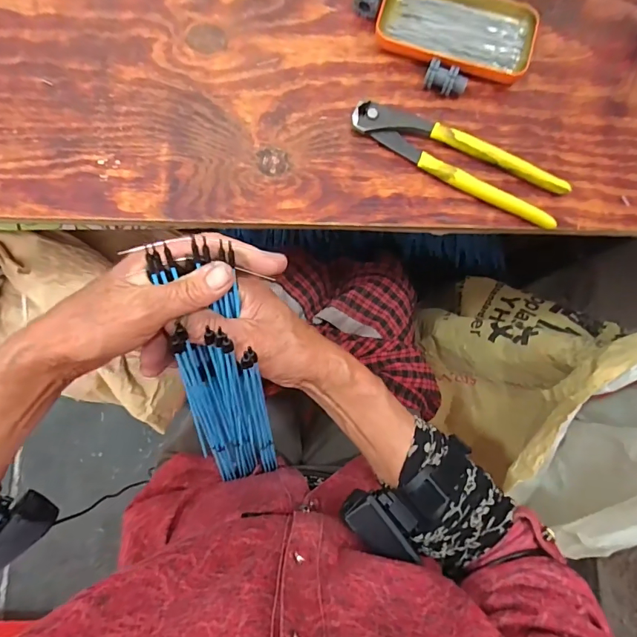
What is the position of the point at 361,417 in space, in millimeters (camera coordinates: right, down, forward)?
(34, 78, 327)

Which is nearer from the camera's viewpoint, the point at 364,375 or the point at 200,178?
the point at 364,375

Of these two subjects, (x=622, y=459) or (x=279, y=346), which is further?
(x=622, y=459)

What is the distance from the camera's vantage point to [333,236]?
85.2cm

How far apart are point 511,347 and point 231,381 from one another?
45.8 centimetres

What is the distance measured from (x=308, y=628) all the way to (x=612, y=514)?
39.6 centimetres

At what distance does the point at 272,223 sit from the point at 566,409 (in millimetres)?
368

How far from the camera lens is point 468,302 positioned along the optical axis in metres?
0.90

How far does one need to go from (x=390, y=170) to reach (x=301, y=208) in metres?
0.09

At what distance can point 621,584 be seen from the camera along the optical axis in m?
0.98

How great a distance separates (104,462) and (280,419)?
28.92 inches

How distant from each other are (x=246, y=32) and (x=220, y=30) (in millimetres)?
24

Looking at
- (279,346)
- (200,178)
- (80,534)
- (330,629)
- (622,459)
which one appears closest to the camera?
(330,629)

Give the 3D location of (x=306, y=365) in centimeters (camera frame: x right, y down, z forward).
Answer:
(-0.8, 3.5, 31.0)

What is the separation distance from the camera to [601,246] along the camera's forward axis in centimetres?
97.3

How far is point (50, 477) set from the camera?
42.39 inches

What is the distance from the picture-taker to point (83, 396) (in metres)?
0.92

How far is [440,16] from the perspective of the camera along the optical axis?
415 millimetres

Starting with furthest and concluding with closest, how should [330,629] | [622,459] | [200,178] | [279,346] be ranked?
[622,459]
[200,178]
[279,346]
[330,629]

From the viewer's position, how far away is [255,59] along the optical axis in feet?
1.33

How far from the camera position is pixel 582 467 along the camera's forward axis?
0.59 meters

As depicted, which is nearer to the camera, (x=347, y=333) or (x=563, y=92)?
(x=563, y=92)

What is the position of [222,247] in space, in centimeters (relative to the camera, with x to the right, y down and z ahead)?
(-6.1, -4.5, 27.3)
